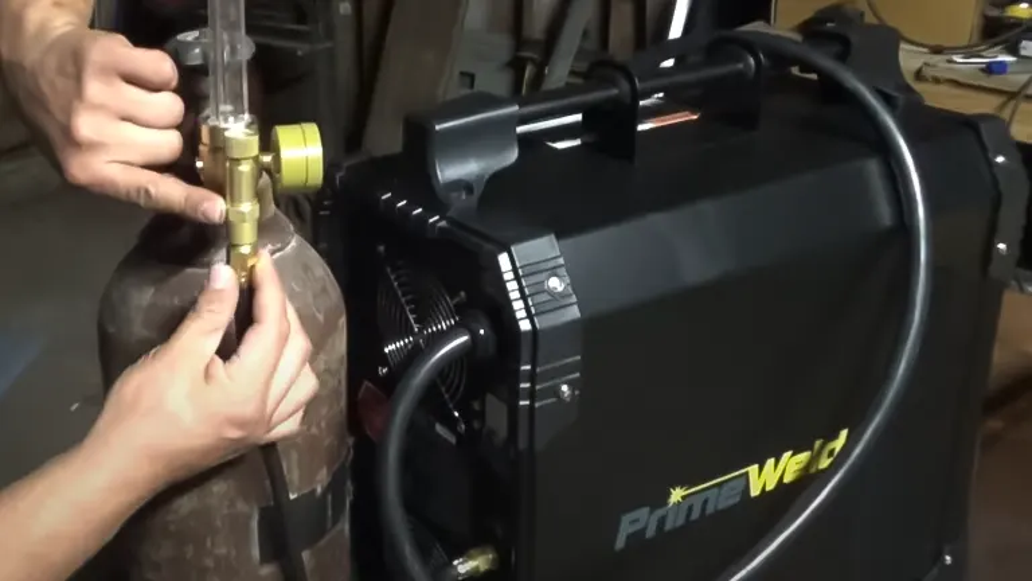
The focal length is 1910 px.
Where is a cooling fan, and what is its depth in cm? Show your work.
Pixel: (417, 323)
Endpoints: (382, 246), (461, 432)
Size in the image = sqrt((461 - 382)**2 + (432 - 246)**2) = 202 px
Real size ~ 14.5 cm
Distance = focal length * real size / size in the image = 1910 * 14.5 / 202 = 137.1 cm
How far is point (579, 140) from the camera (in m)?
1.455
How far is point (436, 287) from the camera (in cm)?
134.3
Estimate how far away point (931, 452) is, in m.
1.562
